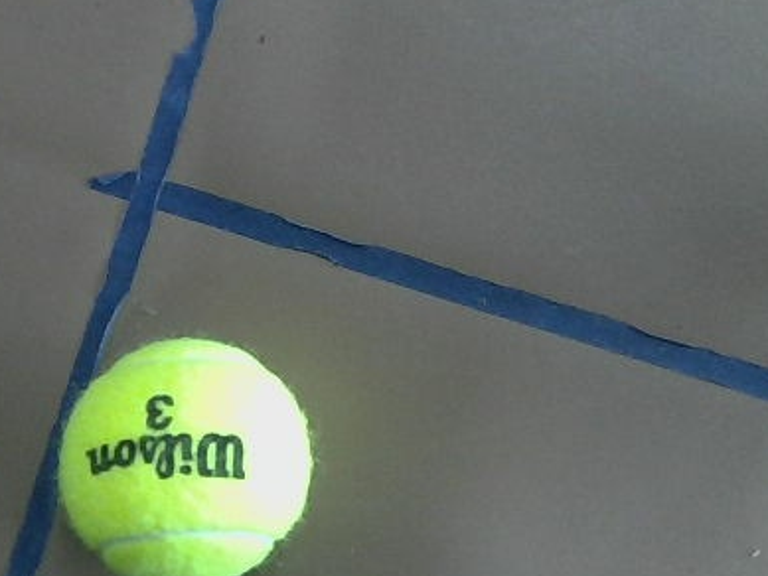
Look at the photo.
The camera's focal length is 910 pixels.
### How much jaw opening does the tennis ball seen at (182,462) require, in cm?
6.4

